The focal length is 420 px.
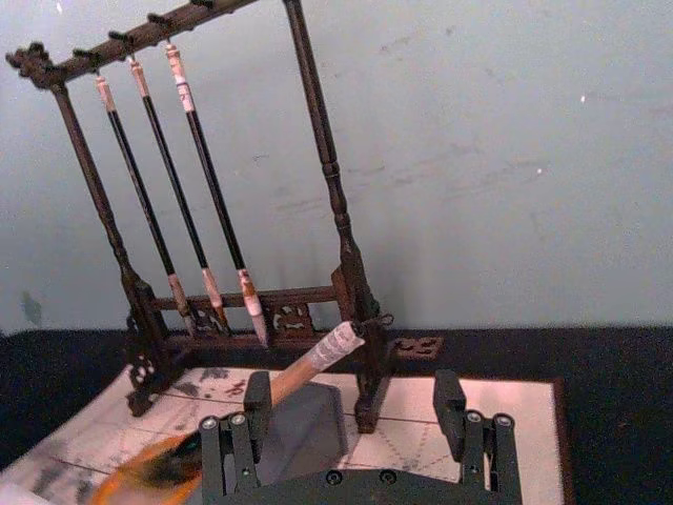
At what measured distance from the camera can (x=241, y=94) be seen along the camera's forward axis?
43.9 centimetres

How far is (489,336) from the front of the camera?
411mm

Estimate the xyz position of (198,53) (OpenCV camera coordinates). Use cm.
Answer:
(-14.5, -21.3, 43.9)

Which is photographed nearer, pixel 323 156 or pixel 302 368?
pixel 302 368

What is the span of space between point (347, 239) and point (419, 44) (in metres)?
0.18

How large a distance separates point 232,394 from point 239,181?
236 mm

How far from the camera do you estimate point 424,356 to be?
15.83 inches

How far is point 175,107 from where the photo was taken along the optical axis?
47.7 centimetres

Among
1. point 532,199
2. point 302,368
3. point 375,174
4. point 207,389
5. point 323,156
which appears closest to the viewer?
point 302,368

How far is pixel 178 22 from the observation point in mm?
309

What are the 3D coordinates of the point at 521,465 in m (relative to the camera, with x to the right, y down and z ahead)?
(0.122, 0.139, 0.267)

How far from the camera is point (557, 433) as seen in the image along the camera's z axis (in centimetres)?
28.1

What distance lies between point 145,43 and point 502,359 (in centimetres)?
40.4

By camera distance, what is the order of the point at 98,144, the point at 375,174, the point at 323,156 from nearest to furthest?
the point at 323,156 < the point at 375,174 < the point at 98,144

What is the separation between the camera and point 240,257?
0.36 metres

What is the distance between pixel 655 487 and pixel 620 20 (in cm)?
31.1

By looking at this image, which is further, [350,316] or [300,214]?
[300,214]

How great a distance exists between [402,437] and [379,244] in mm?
199

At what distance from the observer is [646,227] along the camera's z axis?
0.34 metres

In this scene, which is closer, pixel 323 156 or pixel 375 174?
pixel 323 156

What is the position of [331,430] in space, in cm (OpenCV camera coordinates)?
(-0.2, 12.6, 29.1)

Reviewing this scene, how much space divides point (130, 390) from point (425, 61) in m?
0.47

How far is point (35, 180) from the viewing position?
0.63 meters
